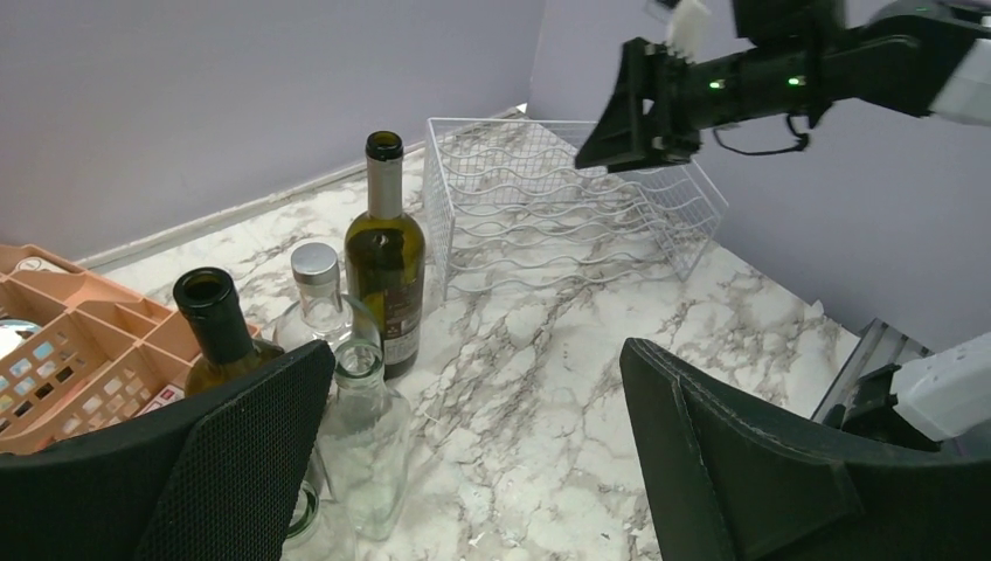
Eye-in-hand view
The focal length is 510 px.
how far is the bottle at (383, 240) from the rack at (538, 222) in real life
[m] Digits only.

0.404

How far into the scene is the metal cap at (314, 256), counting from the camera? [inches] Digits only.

14.7

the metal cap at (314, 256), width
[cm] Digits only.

3.3

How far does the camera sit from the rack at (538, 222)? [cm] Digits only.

80.5

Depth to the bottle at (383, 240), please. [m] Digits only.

0.439

